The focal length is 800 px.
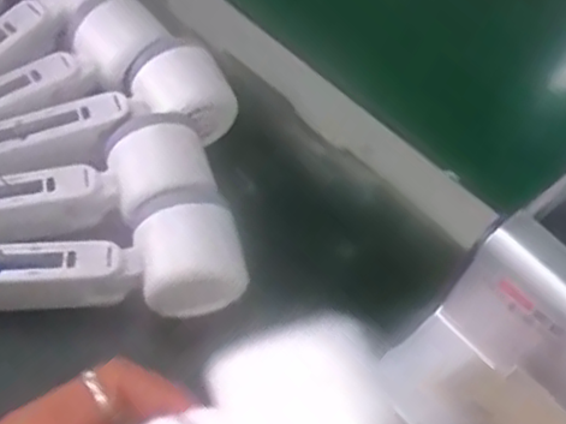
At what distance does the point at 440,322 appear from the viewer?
0.38 metres

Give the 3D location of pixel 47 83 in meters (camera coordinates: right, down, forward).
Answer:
(-0.141, -0.077, 0.469)

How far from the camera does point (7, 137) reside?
0.45 metres

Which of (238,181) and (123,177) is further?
(238,181)

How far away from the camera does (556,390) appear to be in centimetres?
35.0

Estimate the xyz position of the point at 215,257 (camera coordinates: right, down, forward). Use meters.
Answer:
(-0.036, 0.025, 0.428)

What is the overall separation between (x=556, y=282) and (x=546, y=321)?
1.9 cm

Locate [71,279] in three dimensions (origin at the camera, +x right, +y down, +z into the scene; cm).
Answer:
(-11.0, 3.5, 40.7)

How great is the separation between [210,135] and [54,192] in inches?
4.39

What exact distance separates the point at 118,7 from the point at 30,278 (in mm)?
189

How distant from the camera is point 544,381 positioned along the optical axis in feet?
1.15

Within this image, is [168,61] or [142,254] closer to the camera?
[142,254]

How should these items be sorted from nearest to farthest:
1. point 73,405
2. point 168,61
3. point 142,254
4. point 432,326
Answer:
point 73,405 → point 432,326 → point 142,254 → point 168,61

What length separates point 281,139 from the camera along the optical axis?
0.52m

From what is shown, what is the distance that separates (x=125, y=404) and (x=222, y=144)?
25.2 centimetres

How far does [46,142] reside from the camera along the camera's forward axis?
0.46 m

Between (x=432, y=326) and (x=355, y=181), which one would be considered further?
(x=355, y=181)

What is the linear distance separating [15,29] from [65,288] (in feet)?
0.57

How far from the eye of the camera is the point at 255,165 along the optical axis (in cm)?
53.4

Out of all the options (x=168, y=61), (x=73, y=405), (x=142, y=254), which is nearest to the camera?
(x=73, y=405)

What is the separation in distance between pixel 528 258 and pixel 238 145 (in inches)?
9.91

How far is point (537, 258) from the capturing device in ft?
1.08

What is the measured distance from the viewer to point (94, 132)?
46.5cm
